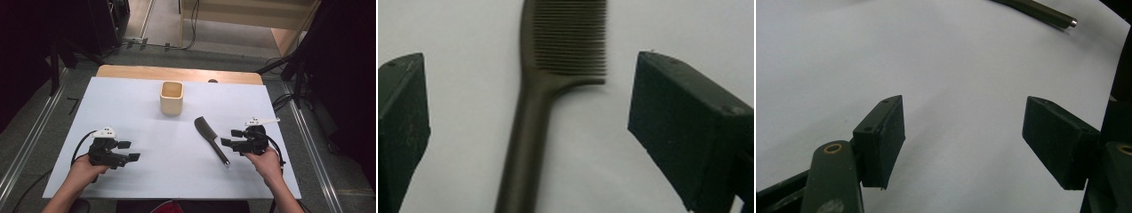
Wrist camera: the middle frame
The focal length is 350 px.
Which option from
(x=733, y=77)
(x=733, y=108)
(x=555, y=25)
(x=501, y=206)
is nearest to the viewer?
(x=733, y=108)

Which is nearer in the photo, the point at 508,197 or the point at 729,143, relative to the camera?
the point at 729,143

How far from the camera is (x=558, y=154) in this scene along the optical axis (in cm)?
17.9

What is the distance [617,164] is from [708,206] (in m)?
0.087

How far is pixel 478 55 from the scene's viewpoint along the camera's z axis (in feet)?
0.695

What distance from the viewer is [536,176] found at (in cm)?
16.9

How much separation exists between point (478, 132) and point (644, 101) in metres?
0.112

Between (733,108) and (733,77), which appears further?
(733,77)

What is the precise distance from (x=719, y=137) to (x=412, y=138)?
2.79 inches

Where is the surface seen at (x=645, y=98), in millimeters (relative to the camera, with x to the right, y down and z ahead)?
(22, -2, 105)

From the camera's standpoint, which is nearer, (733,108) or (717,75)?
(733,108)

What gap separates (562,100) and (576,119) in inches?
0.54

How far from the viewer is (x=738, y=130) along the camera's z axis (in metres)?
0.080

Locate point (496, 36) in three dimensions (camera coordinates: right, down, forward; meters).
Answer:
(-0.044, -0.045, 0.216)

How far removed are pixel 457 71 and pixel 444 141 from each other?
4.6 centimetres

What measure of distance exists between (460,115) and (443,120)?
0.037 feet

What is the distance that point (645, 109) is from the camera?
0.106 m

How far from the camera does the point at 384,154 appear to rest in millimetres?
67

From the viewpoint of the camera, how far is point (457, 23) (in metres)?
0.226

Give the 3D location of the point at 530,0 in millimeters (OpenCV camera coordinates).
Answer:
(-22, -67, 215)

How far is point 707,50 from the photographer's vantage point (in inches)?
7.57

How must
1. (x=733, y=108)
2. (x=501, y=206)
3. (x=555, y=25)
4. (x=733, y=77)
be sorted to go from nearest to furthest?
(x=733, y=108) → (x=501, y=206) → (x=733, y=77) → (x=555, y=25)

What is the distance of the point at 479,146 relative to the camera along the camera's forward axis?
0.187 m
